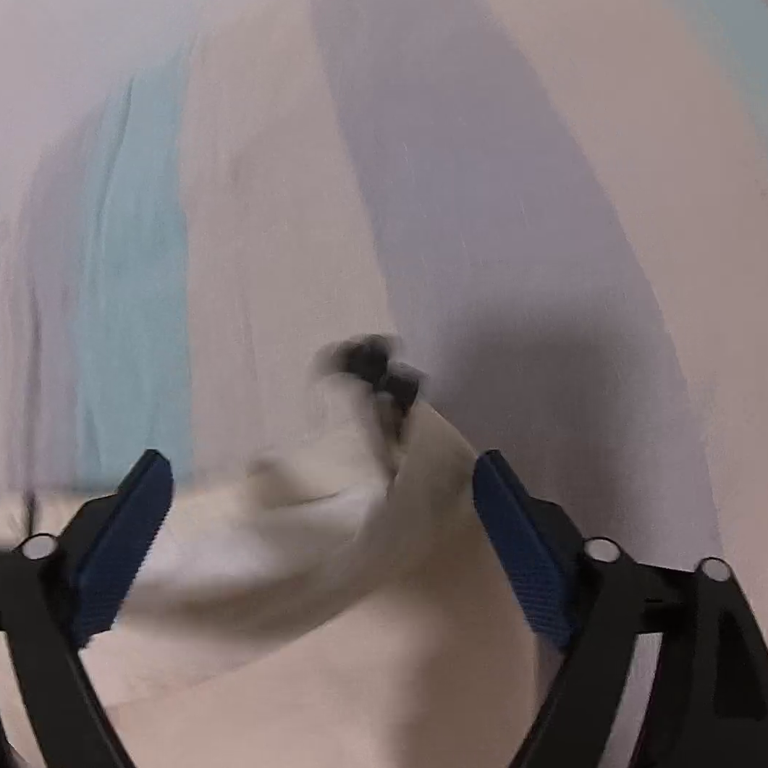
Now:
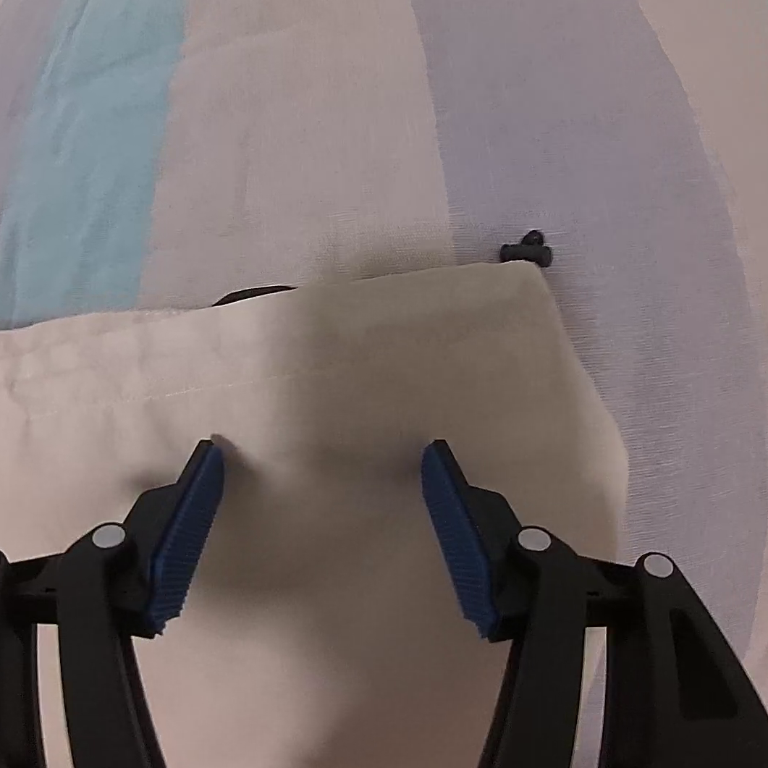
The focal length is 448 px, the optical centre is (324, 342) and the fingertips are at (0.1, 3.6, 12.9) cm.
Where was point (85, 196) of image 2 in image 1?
[140, 378]
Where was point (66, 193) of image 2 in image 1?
[124, 376]
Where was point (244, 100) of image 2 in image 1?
[240, 295]
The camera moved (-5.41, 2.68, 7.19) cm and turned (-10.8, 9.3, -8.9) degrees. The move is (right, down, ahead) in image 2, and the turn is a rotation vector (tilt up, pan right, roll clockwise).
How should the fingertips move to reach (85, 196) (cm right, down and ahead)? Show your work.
Same point in image 1: (140, 378)
Lens distortion: too large to triangulate
Depth by eye ~ 20.8 cm
Right of the camera ~ -12.9 cm
Down from the camera ~ -7.9 cm
From the fingertips = (right, down, depth) - fingertips = (-12.9, -7.9, 20.8) - (0.1, 3.6, 12.9) = (-13.0, -11.5, 7.9) cm
Between the fingers? no
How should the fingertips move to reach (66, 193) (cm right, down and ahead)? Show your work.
Same point in image 1: (124, 376)
Lens distortion: too large to triangulate
Depth by eye ~ 21.1 cm
Right of the camera ~ -14.5 cm
Down from the camera ~ -8.3 cm
From the fingertips = (right, down, depth) - fingertips = (-14.5, -8.3, 21.1) - (0.1, 3.6, 12.9) = (-14.6, -11.9, 8.2) cm
Between the fingers? no
